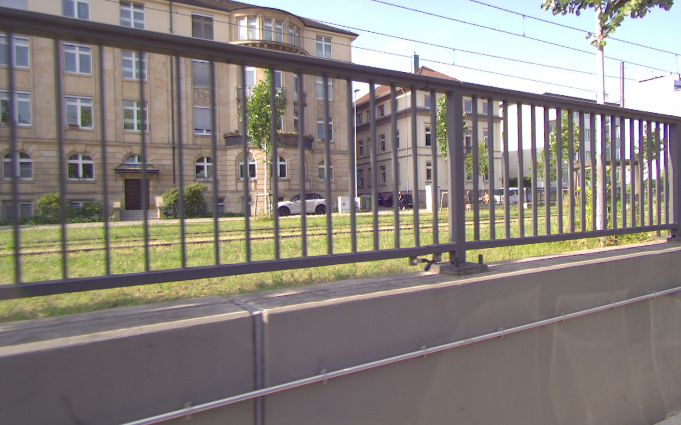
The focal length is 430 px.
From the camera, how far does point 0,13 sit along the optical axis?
52.0 inches

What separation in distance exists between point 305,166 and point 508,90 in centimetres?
3615

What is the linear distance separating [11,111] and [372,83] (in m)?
1.45

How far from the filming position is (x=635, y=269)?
2.82 m

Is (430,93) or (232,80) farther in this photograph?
(430,93)

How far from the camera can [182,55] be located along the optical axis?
169 cm

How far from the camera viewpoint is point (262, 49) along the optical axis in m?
1.79

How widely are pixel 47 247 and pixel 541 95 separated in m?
8.20

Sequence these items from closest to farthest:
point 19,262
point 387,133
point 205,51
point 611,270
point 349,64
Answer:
point 205,51, point 349,64, point 387,133, point 611,270, point 19,262

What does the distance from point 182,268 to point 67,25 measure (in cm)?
326

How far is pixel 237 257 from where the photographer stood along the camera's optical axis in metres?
5.54

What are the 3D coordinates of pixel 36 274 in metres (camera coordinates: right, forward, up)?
(-2.99, 4.39, -0.58)

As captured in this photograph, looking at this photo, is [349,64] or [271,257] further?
[271,257]

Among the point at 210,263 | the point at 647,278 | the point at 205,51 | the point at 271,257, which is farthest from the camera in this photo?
the point at 271,257

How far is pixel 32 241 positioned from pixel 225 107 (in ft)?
93.9

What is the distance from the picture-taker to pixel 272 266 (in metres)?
4.45

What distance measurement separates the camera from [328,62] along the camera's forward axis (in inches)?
75.4

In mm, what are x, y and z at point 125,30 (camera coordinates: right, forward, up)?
(-736, 1498, 603)

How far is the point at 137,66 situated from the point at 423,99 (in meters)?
1.35

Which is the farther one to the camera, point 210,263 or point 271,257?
point 271,257

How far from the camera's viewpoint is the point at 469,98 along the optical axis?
7.82 feet

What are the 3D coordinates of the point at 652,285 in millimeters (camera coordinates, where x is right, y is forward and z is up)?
(2193, 2923, -489)

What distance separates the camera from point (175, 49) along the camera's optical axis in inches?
64.0
